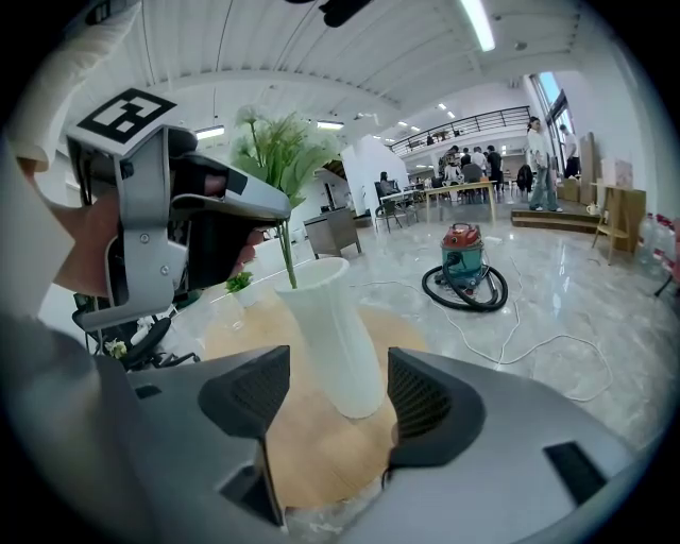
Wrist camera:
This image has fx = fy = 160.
The vacuum cleaner at (464, 260) lies at roughly 953 millimeters from the camera.
Seen from the camera, the spot at pixel (209, 250) lies at a depth of 115 millimeters.
Comparing the spot at pixel (196, 281) with the spot at pixel (369, 224), the nearer to the camera is the spot at pixel (196, 281).
The vase at (335, 328) lies at roughly 151 millimeters from the camera.
